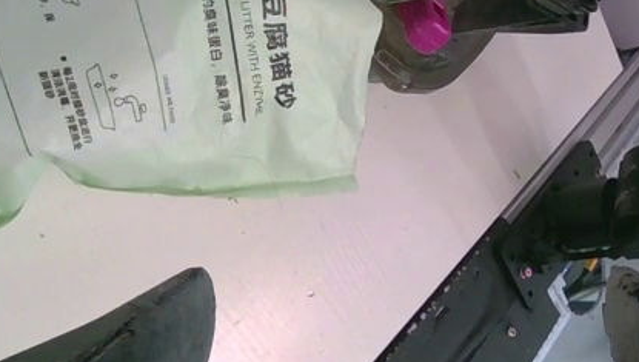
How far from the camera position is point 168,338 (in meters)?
0.125

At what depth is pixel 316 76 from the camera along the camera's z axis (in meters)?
0.304

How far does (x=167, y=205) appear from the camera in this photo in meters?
0.387

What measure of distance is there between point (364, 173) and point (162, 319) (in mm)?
362

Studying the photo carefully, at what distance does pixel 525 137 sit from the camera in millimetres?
606

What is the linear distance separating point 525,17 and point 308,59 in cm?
14.3

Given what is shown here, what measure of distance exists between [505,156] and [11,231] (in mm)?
400

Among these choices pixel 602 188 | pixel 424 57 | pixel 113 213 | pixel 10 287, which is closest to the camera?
pixel 10 287

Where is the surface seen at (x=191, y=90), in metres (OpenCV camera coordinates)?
(-0.049, -0.036, 0.274)

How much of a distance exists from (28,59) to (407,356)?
0.330 m

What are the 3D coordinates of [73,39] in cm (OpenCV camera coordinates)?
(-8.6, -5.0, 25.1)

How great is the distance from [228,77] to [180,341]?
6.59 inches

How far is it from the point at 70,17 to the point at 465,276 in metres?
0.369

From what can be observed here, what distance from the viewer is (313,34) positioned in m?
0.297

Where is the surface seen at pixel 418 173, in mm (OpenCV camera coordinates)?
(78, -6, 511)

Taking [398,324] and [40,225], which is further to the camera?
[398,324]

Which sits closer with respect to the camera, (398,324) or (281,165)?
(281,165)

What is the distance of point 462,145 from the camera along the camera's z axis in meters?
0.548

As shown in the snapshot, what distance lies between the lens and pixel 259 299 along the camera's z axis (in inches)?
16.30

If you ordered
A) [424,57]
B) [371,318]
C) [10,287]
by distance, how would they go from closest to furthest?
[10,287] → [424,57] → [371,318]

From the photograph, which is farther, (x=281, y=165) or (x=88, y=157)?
(x=281, y=165)

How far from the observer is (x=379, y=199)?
0.484 m

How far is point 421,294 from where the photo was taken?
495 millimetres
